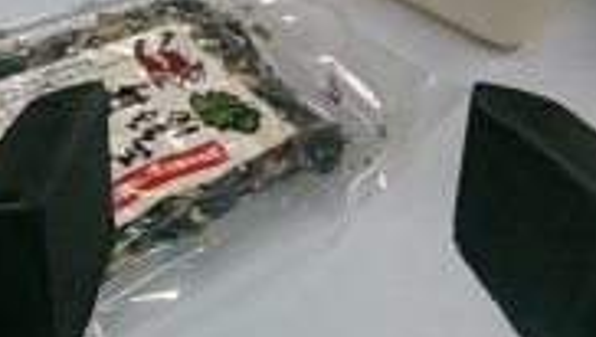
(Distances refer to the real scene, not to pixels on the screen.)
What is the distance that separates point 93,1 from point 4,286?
0.33 m

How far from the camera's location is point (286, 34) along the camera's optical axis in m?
0.38

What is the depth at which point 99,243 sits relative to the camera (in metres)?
0.10

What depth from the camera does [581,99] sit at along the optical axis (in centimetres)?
42.0

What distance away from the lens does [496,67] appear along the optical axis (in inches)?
16.72

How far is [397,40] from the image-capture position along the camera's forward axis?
42.3cm

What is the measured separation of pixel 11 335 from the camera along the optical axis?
0.251ft

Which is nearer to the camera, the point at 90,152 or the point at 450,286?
the point at 90,152

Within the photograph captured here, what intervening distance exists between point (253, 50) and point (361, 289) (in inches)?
5.51

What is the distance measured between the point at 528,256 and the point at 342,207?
22.7cm

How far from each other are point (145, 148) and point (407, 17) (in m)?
0.21

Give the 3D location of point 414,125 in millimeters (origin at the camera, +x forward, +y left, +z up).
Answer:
(373, -59, 22)

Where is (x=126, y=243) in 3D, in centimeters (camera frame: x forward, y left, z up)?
(27.1, 6.7, -2.9)

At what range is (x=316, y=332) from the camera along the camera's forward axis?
0.28m

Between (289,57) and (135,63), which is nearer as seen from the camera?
(135,63)

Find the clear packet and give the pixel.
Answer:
(119, 106)

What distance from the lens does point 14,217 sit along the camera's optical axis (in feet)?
0.24

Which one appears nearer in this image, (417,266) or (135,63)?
(417,266)
